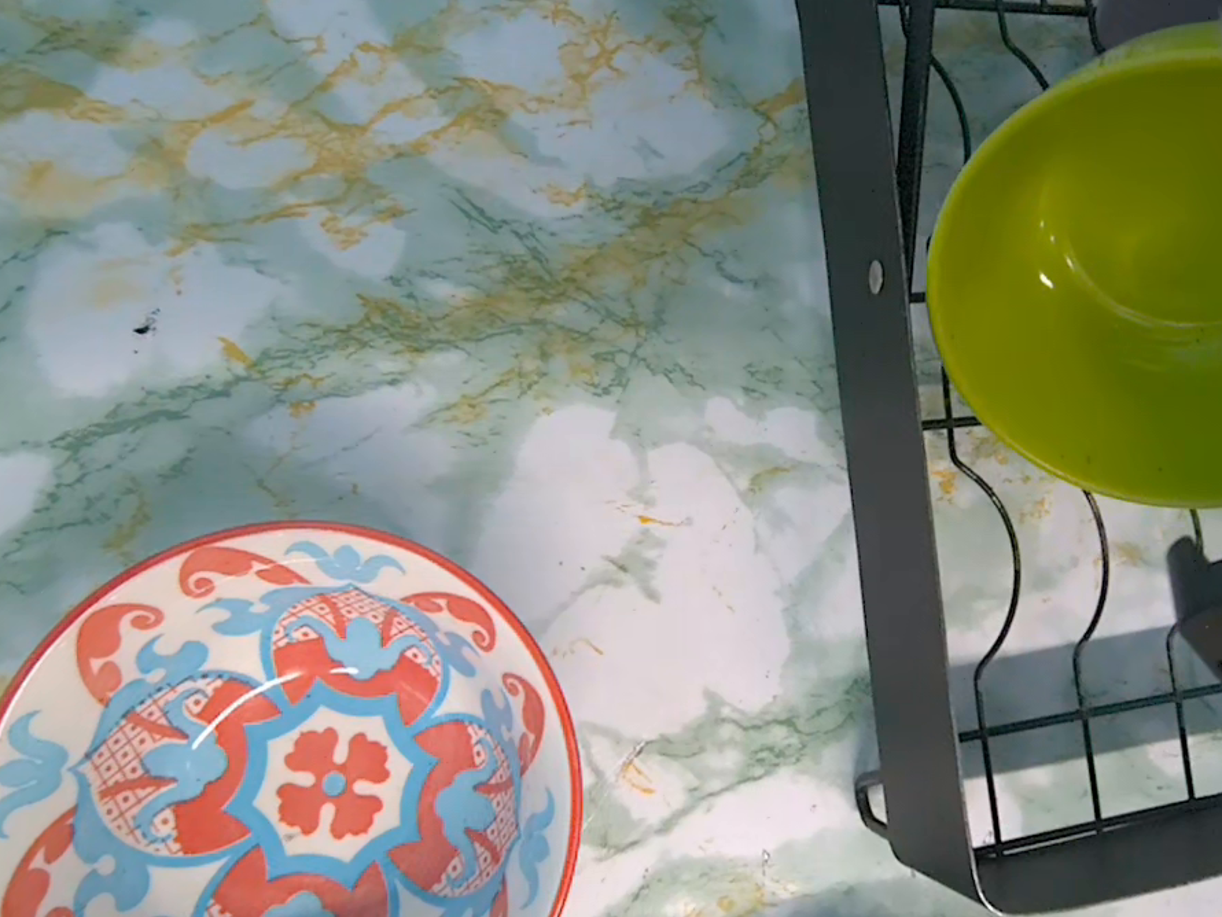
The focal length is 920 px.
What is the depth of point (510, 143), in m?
0.28
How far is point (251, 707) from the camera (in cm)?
24.3
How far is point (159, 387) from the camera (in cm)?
25.0
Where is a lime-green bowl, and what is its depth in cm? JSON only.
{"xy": [1108, 304], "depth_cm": 24.3}
